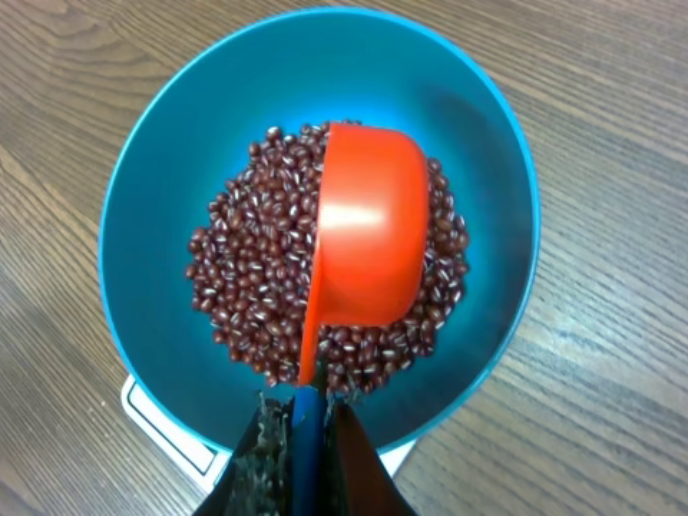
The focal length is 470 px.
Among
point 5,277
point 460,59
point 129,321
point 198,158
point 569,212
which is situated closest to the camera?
point 460,59

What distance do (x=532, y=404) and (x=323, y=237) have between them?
0.17 metres

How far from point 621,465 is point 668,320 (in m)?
0.07

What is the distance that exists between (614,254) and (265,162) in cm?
17.8

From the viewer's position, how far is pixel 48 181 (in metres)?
0.33

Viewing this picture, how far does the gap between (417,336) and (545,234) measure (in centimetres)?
9.4

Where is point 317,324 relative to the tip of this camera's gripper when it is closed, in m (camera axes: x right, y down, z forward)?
(-0.001, -0.018, 0.018)

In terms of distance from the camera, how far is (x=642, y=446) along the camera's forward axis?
21.8 cm

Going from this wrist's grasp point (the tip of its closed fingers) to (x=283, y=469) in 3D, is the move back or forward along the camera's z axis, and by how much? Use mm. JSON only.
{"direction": "back", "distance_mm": 29}

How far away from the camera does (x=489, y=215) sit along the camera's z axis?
0.19m

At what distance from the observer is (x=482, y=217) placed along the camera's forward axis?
195 millimetres

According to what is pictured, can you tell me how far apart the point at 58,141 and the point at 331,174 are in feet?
1.02

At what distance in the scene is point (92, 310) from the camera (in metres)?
0.30

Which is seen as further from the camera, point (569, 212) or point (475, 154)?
point (569, 212)

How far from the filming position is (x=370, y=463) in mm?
67

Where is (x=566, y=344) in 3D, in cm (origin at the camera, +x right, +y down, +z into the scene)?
(10.8, 4.2, 23.2)

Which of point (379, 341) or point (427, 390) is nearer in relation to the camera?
point (427, 390)

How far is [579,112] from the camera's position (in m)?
0.25

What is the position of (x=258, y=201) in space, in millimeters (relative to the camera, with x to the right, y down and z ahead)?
(-41, -27, 223)

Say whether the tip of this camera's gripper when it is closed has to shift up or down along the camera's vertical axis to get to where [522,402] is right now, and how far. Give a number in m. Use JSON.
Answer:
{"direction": "down", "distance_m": 0.036}

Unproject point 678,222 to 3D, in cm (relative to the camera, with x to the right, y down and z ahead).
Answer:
(16.0, -1.7, 22.9)

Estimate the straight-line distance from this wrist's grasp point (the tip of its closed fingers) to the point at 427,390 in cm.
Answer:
8.8

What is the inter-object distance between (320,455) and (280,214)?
0.15 metres

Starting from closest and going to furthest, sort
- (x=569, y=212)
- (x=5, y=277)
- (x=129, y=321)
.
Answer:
(x=129, y=321) → (x=569, y=212) → (x=5, y=277)

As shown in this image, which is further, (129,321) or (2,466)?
(2,466)

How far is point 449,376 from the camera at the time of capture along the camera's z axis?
0.17 m

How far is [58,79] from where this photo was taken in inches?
13.69
